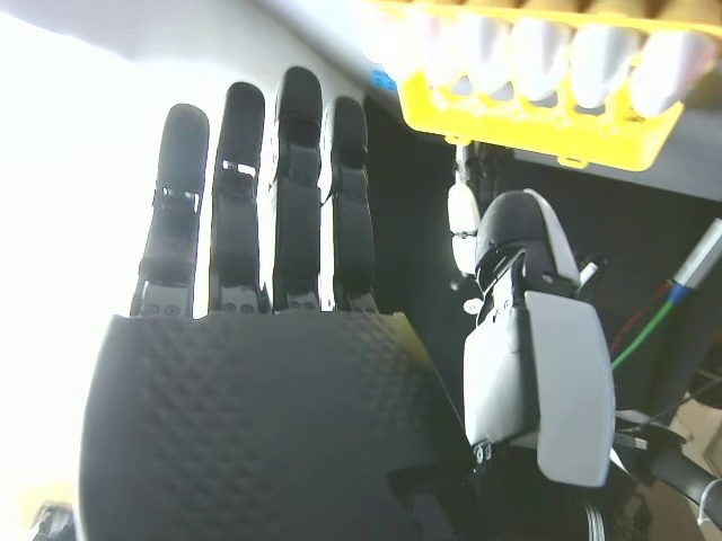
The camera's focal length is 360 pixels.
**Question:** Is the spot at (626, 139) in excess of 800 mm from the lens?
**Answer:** No

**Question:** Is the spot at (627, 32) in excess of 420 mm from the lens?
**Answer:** No

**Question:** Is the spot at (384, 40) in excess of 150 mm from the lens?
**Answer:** Yes

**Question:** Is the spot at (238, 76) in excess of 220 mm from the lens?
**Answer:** Yes

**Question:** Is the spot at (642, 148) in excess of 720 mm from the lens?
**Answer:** No

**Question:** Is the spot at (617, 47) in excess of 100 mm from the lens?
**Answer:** Yes

